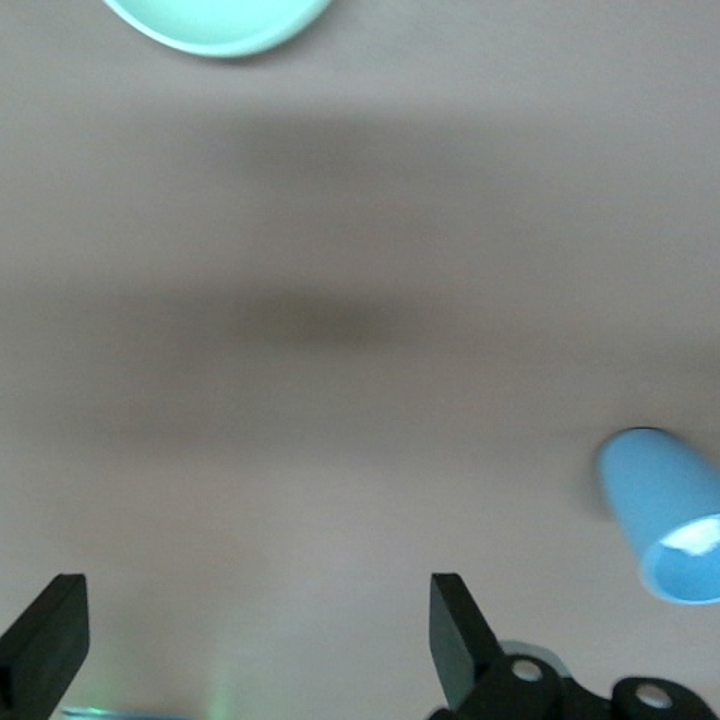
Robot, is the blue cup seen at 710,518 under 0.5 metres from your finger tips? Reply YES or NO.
YES.
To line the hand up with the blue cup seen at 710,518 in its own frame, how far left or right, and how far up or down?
Right 0.247 metres; down 0.039 metres.
